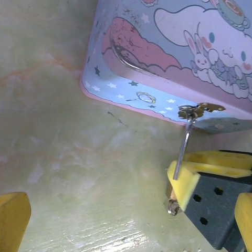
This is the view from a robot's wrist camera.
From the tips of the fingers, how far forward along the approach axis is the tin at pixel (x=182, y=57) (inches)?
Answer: 2.5
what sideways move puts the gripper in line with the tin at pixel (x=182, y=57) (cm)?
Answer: right 3.0
